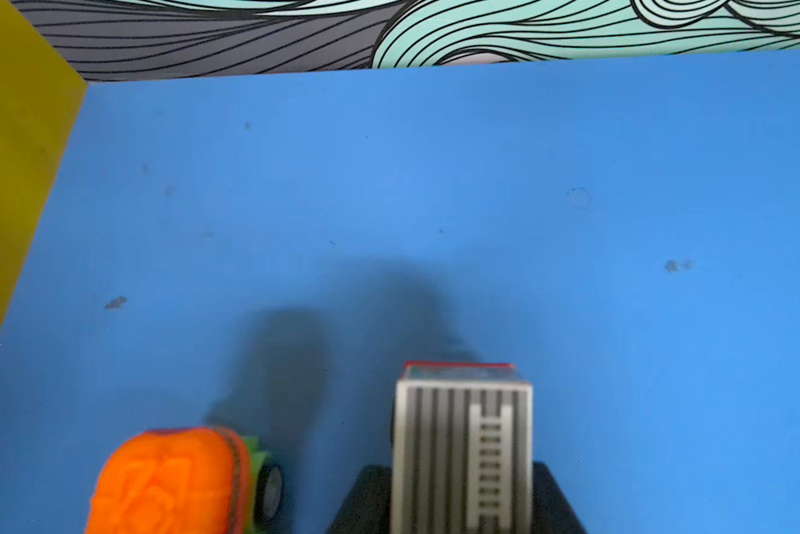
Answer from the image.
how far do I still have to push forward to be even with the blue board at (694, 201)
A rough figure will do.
I'd say 3 inches.
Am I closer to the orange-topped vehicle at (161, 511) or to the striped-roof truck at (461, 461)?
It's the striped-roof truck.
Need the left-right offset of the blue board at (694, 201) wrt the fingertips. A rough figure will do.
That's 3 inches to the right.
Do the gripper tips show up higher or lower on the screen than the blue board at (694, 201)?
The gripper tips are lower in the camera image.
